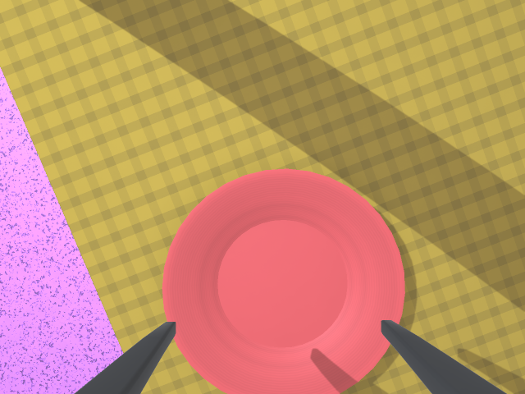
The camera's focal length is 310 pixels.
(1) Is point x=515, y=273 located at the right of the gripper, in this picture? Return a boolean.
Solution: true
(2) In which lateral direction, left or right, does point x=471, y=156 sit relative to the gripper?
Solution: right
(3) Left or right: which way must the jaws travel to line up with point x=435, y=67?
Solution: right
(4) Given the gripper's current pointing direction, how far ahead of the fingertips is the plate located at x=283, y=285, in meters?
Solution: 0.089
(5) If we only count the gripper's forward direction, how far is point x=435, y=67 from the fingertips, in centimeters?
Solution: 8.7
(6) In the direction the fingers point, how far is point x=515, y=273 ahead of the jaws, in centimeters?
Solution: 9.3
